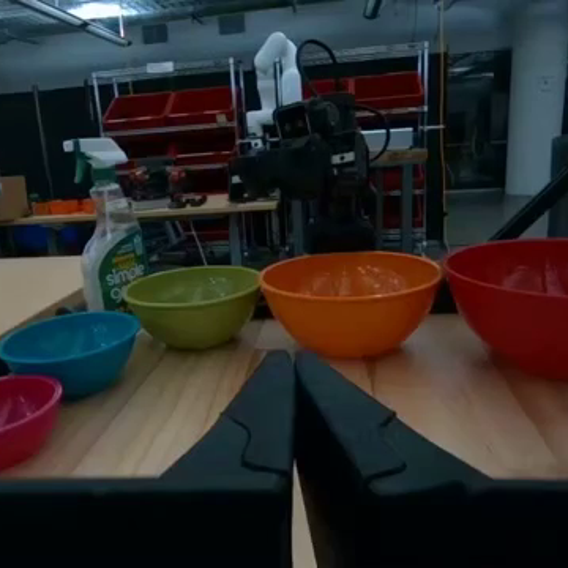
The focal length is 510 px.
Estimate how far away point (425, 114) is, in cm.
341.1
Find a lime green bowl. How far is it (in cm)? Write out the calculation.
Location: (185, 316)
Edges: (130, 307), (254, 307)
Size in pixels = 254 − 130 = 124 px
Actual size ≈ 15.8 cm
Distance from the camera = focal length × actual size ÷ size in pixels = 510 × 15.8 ÷ 124 = 65.0 cm
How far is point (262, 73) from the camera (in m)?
2.459
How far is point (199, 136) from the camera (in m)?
3.542
